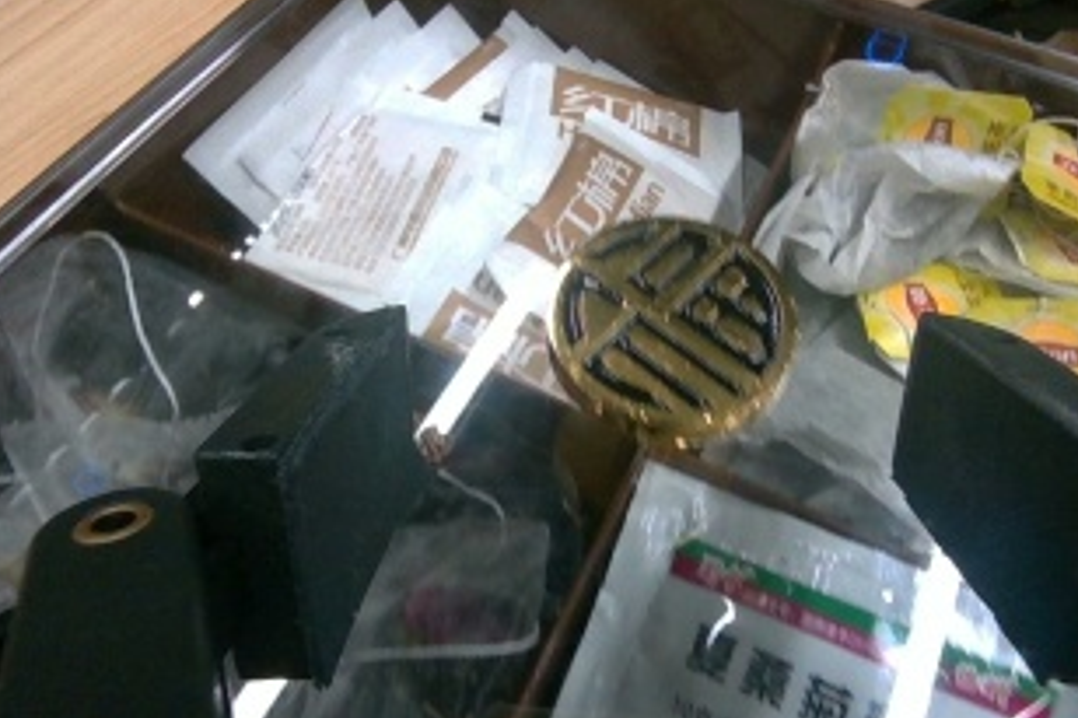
What does the round black-and-gold knob measure across?

32 millimeters

Tell me the distance from the viewpoint to the green-and-red printed packet.

116 millimeters

Tell me how far into the scene the round black-and-gold knob sits, measured from the camera.

96 millimeters

